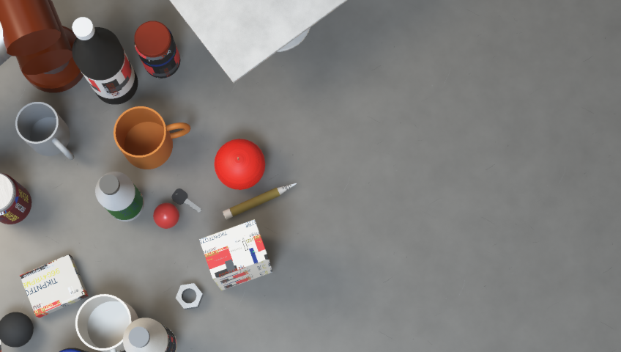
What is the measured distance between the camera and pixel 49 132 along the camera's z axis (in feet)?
6.681

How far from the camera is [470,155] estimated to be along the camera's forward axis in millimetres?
2030

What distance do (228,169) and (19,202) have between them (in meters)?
0.339

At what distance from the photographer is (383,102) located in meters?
2.049

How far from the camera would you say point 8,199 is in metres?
1.902

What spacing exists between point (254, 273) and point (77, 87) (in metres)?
0.453

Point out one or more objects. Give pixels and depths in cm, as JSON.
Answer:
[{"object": "ball", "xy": [15, 329], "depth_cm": 192.0}, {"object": "mug", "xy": [43, 130], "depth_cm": 203.7}]

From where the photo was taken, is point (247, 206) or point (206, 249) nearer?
point (206, 249)

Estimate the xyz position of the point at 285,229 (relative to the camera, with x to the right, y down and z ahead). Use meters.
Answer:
(-0.041, 0.088, 2.006)

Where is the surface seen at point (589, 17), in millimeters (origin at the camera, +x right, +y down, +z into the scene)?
(481, -272, 2077)

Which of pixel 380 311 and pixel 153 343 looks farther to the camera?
pixel 380 311

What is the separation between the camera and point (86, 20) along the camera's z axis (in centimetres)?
176.4

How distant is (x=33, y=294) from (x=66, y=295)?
2.11 inches

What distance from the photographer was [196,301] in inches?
77.28

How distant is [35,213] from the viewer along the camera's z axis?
6.605 feet

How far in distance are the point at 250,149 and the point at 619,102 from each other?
0.635 m

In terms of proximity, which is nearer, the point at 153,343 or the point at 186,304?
the point at 153,343

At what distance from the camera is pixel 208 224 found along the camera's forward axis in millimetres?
2009
